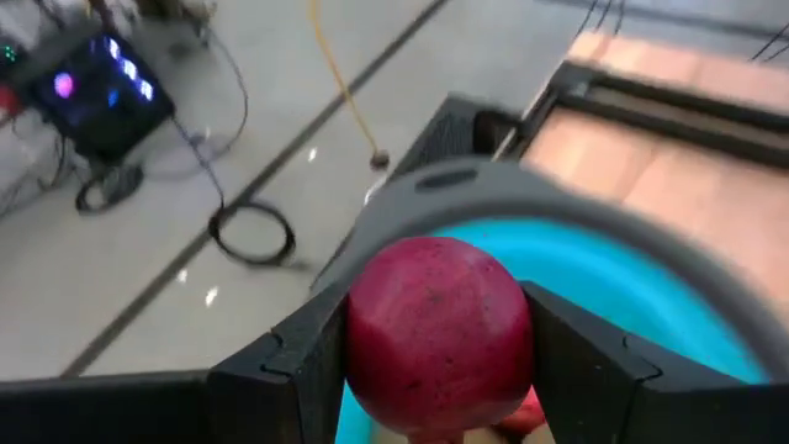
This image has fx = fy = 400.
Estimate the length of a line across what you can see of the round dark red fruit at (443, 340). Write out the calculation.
Real size ≈ 4.3 cm
Opposite edges: (347, 340), (533, 340)
Size in pixels = 533 - 347 = 186 px
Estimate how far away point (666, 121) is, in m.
0.478
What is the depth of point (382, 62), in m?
2.100
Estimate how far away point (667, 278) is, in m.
0.175
